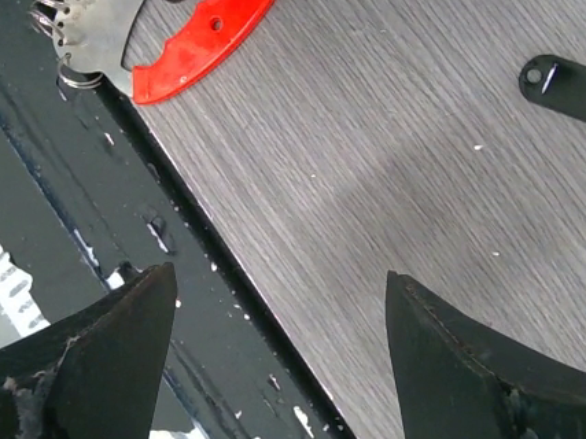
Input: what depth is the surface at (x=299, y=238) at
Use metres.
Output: Roughly 0.267 metres
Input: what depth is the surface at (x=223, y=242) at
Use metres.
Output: Roughly 0.282 metres
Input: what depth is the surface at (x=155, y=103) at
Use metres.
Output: Roughly 0.281 metres
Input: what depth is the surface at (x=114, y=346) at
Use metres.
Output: Roughly 0.099 metres
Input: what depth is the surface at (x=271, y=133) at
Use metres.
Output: Roughly 0.267 metres
